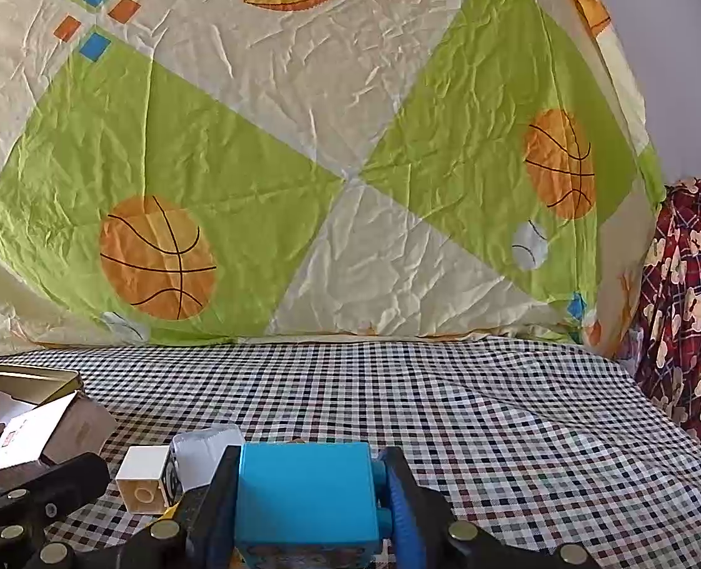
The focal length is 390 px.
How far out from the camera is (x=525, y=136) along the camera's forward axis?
0.462 meters

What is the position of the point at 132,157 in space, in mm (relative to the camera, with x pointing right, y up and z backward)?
(-255, 167, -395)

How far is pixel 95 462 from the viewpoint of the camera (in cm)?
11.1

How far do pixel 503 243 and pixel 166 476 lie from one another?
46.1 cm

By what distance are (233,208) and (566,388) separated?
433 millimetres

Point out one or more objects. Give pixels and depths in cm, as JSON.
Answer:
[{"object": "block", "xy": [306, 499], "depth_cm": 8.8}]

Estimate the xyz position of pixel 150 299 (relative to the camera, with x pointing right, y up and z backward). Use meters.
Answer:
(-0.245, -0.011, -0.431)

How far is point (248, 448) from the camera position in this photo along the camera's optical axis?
10.0 centimetres

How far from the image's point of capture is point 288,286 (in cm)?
45.7

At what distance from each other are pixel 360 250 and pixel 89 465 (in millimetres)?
385

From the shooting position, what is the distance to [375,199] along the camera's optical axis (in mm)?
452

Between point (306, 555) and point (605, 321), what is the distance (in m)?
0.605

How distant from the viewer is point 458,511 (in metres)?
0.207

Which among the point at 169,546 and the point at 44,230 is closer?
the point at 169,546

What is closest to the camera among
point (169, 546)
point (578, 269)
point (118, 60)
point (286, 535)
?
point (169, 546)

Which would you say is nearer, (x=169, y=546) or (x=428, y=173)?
(x=169, y=546)

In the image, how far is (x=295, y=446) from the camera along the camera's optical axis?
102 millimetres

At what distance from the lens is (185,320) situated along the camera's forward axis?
0.447 m
